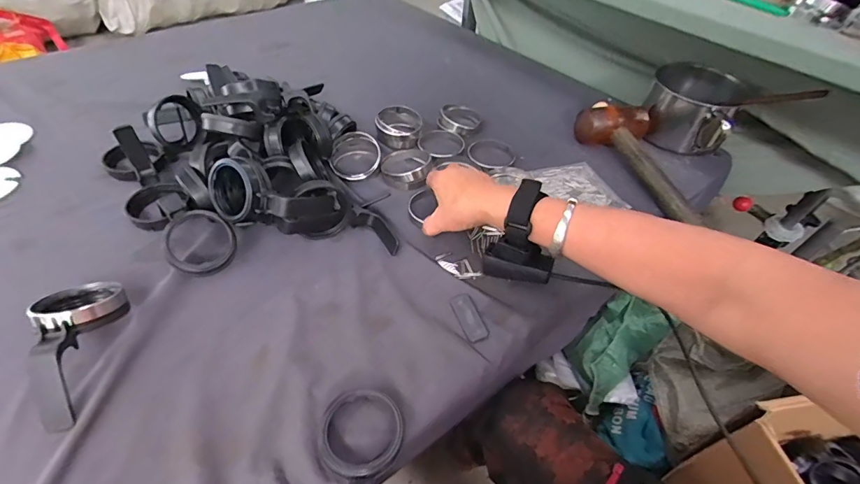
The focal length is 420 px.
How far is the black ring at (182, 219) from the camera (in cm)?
45.9
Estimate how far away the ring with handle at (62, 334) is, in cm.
37.3
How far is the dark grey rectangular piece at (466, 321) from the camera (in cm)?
43.9
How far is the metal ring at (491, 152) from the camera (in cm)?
62.7
